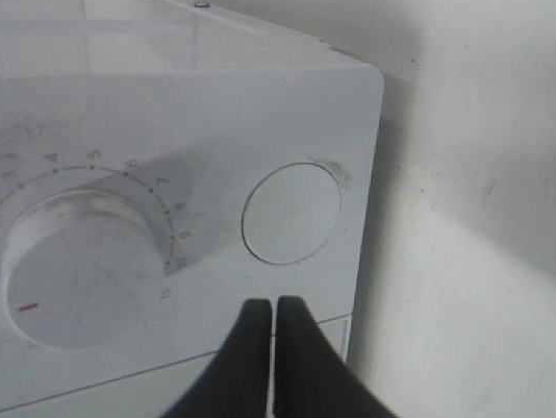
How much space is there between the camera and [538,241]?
14.0 centimetres

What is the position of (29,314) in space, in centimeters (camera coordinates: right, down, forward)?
(-5.8, 2.4, 12.2)

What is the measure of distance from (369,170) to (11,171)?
0.346ft

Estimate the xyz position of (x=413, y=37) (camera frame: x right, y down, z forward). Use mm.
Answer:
(45, -57, 173)

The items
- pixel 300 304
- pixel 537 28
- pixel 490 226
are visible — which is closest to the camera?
pixel 300 304

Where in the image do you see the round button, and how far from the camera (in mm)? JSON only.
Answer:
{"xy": [291, 213], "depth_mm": 165}

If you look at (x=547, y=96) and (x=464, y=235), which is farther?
(x=464, y=235)

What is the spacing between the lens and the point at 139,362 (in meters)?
0.162

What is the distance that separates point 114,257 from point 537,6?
122 millimetres

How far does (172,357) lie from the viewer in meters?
0.167

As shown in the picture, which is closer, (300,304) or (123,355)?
(300,304)

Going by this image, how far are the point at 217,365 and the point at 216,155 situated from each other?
72mm

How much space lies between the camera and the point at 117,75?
12.6cm

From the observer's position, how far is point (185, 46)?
16.9cm

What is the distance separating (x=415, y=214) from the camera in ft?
0.602

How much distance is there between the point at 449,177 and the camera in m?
0.167

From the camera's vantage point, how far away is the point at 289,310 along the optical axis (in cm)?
10.8
